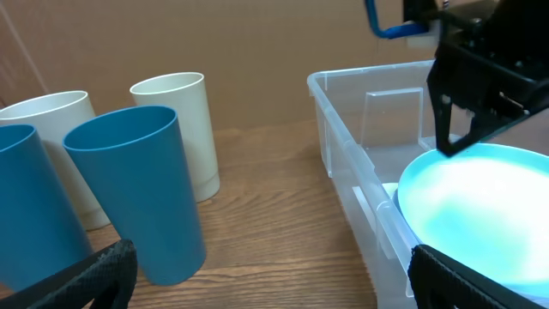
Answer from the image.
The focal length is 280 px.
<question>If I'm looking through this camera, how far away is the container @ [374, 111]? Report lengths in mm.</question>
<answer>426 mm</answer>
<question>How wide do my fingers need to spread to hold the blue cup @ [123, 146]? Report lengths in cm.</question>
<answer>7.6 cm</answer>
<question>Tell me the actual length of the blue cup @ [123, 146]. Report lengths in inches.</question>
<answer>7.0 in</answer>
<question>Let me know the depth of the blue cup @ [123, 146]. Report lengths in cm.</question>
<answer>19.9 cm</answer>
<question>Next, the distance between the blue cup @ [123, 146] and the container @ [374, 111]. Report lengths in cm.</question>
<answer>35.1 cm</answer>
